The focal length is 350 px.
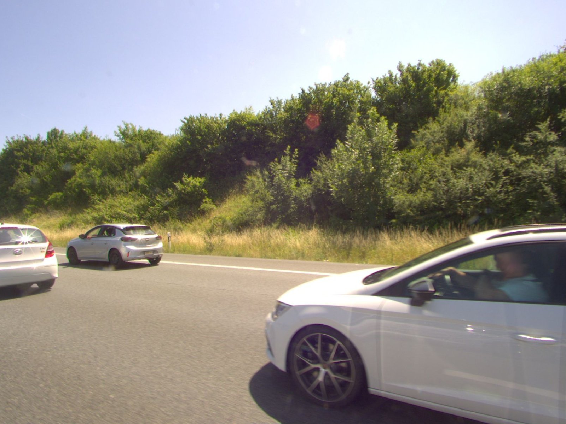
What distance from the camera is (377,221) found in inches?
668

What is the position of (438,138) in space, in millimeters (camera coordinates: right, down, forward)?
(8143, -3697, 18220)

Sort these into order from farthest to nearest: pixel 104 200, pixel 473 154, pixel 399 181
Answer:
pixel 104 200 → pixel 399 181 → pixel 473 154

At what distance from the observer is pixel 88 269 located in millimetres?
11130

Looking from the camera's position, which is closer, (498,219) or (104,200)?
(498,219)

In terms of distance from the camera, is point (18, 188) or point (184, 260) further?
point (18, 188)

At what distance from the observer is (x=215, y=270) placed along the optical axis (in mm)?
10634

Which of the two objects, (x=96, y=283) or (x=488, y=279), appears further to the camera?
(x=96, y=283)

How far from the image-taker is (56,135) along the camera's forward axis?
49.5 meters

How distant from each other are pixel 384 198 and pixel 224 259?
8.22 meters

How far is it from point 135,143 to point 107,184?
555 cm

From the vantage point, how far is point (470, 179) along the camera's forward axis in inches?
592

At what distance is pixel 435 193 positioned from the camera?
15372mm

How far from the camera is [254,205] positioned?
20.6 metres

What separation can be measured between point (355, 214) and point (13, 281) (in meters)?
13.4

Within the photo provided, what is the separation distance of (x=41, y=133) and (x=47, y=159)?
352cm

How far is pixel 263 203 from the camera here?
2248 centimetres

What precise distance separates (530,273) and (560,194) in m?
14.1

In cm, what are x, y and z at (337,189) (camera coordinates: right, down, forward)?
(271, -106, 1733)

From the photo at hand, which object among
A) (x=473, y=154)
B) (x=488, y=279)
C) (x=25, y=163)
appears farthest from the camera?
(x=25, y=163)

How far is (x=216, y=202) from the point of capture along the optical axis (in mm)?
27021

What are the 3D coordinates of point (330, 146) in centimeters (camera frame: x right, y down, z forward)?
(344, -463, 2543)

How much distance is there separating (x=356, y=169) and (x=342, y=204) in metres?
3.40
